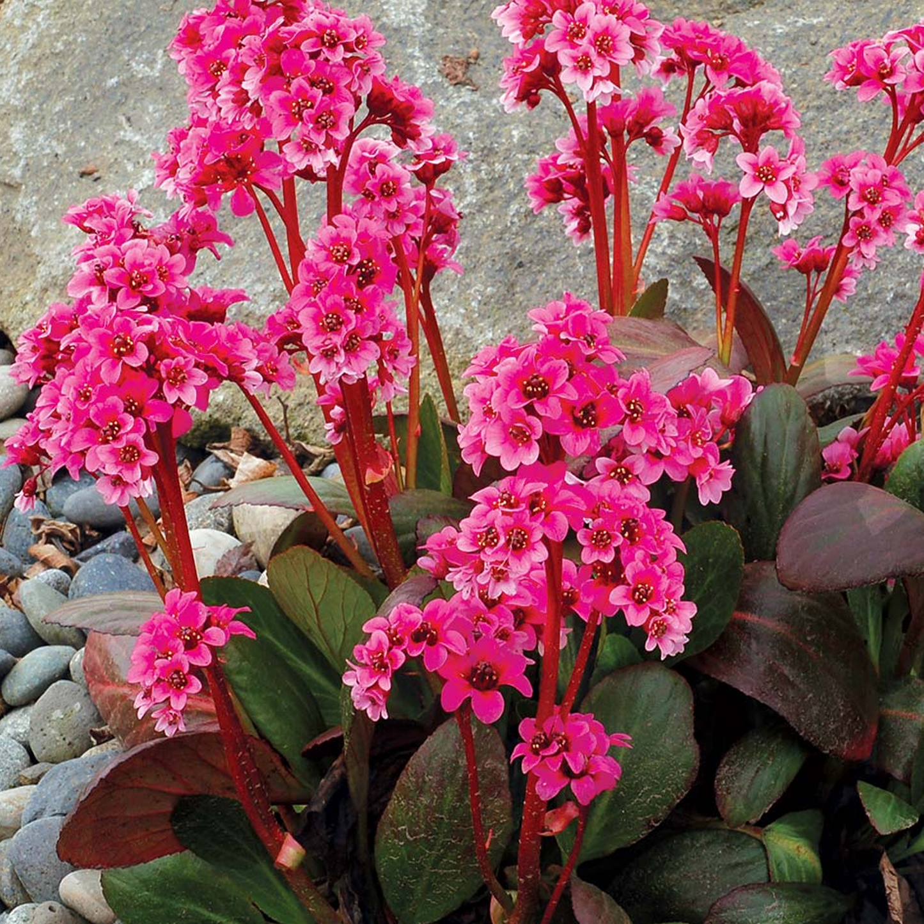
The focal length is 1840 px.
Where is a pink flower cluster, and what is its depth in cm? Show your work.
Location: (178, 654)
Opposite edges: (140, 717), (205, 606)
Size in the image = √((205 − 140)² + (717 − 606)²) = 129 px
True size ≈ 4.5 cm
Depth = focal length × true size ÷ size in the image = 1840 × 4.5 ÷ 129 = 64.2 cm
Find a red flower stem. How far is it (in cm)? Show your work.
Location: (414, 346)
Opposite edges: (414, 487), (428, 196)
Size in the image = √((428 − 414)² + (487 − 196)²) = 291 px
True size ≈ 13.1 cm
Depth = focal length × true size ÷ size in the image = 1840 × 13.1 ÷ 291 = 82.8 cm
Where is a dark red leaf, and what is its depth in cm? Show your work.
Location: (155, 795)
Opposite edges: (57, 844), (272, 749)
Size in the image = √((272 − 57)² + (844 − 749)²) = 235 px
True size ≈ 9.2 cm
Depth = focal length × true size ÷ size in the image = 1840 × 9.2 ÷ 235 = 72.0 cm
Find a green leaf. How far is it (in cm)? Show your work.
Location: (276, 674)
Opposite edges: (230, 577), (315, 781)
Size in the image = √((315 − 230)² + (781 − 577)²) = 221 px
True size ≈ 9.4 cm
Depth = focal length × true size ÷ size in the image = 1840 × 9.4 ÷ 221 = 78.3 cm
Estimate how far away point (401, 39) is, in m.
1.241
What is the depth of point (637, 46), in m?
0.765
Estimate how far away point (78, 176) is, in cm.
128.3
